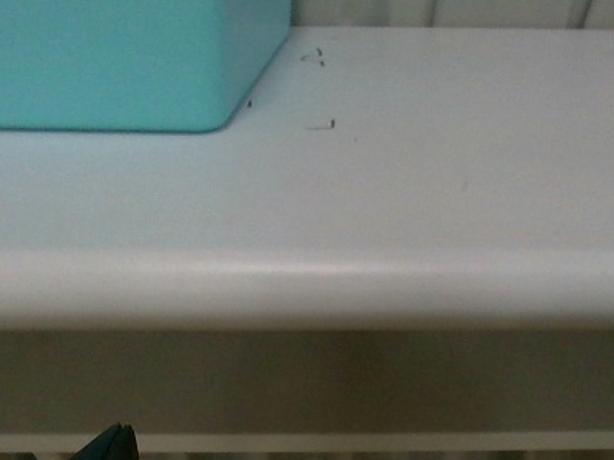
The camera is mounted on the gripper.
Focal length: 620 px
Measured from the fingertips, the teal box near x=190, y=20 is twenty-four centimetres away.
